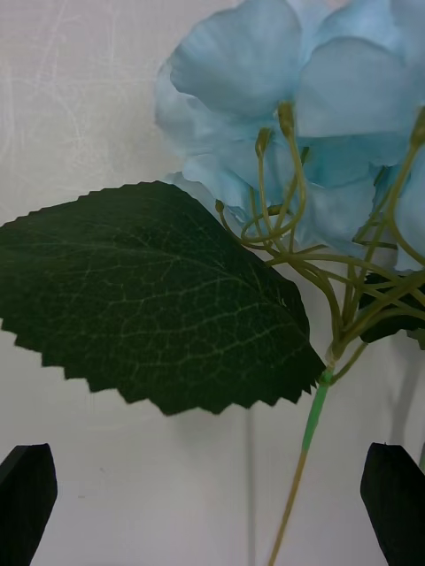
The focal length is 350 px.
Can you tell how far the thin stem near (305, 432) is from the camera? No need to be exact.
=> The range from the camera to the thin stem near (305, 432) is 7 inches.
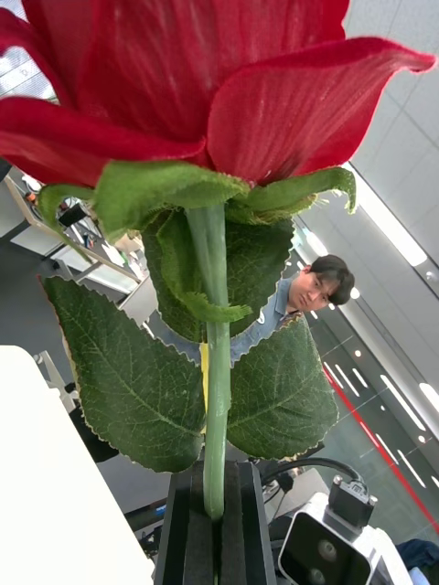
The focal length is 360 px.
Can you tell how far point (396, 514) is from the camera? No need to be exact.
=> The range from the camera to point (396, 514) is 177 inches.
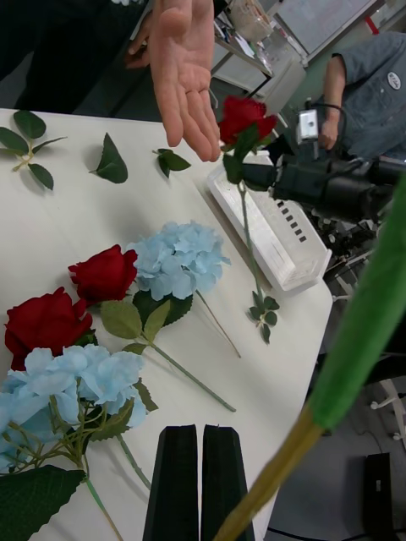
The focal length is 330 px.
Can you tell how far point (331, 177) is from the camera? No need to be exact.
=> The range from the camera to point (331, 177) is 18 inches.
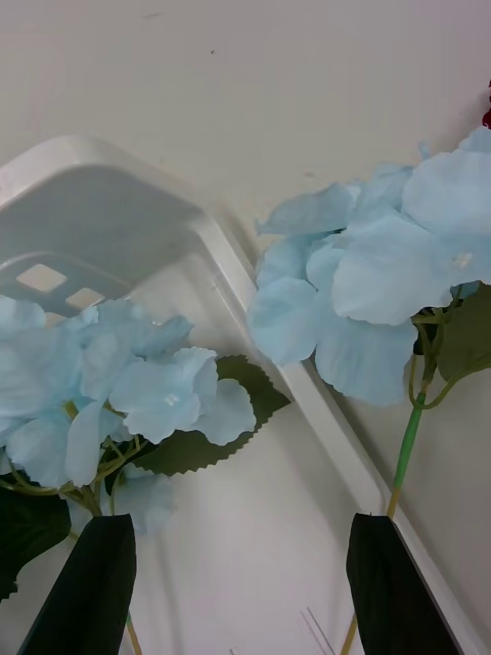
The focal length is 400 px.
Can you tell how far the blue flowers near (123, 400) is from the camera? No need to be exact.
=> The range from the camera to the blue flowers near (123, 400) is 6 inches.
